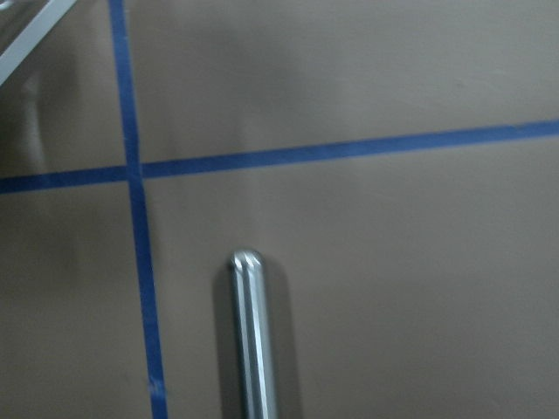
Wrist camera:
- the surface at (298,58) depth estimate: 10 in.
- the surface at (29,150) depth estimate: 10 in.
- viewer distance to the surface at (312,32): 10 in.
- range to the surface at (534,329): 10 in.
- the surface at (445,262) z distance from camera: 10 in.
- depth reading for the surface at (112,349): 10 in.
